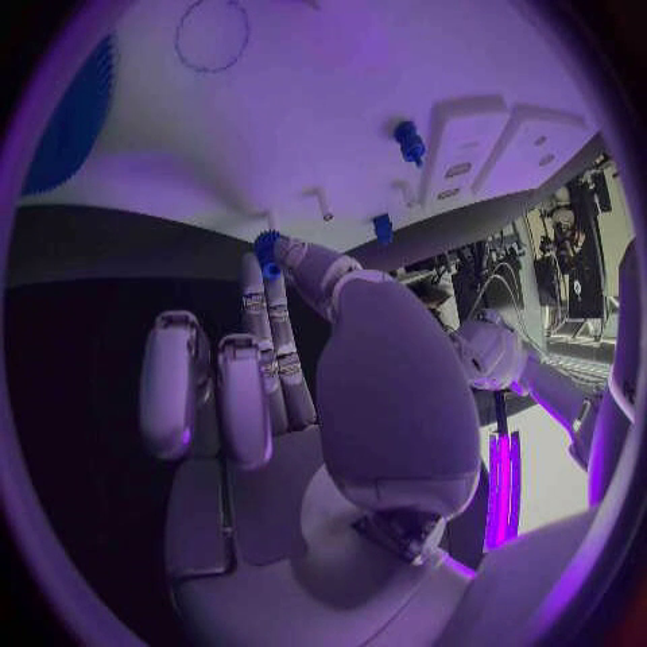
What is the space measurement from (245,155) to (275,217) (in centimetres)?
6.4

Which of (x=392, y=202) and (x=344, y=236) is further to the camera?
(x=344, y=236)

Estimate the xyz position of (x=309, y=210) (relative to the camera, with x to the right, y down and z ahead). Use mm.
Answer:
(-8, -76, 145)

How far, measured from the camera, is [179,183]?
0.231ft

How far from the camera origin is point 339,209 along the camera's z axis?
6.08 inches

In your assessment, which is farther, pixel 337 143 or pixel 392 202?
pixel 392 202

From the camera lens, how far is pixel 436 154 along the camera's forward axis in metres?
0.089

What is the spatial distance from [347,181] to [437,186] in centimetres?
8.8

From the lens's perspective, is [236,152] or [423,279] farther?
[423,279]

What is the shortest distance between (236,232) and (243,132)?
85mm

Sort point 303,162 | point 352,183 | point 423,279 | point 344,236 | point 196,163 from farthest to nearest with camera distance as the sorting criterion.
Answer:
1. point 423,279
2. point 344,236
3. point 352,183
4. point 303,162
5. point 196,163

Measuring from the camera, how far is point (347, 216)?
17.0 centimetres

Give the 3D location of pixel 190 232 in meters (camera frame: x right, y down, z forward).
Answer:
(-0.107, -0.061, 0.124)

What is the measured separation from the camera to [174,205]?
82 mm

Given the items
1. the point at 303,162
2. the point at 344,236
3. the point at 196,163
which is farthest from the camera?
the point at 344,236

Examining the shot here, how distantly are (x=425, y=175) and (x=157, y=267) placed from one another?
0.263 metres

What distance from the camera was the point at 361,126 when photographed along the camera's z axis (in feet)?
0.246

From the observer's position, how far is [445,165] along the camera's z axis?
0.325 feet

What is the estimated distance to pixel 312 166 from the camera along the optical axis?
0.320 feet

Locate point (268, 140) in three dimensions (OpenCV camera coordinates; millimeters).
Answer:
(-25, -72, 72)

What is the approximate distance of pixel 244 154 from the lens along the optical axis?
74mm

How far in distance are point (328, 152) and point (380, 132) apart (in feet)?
0.108
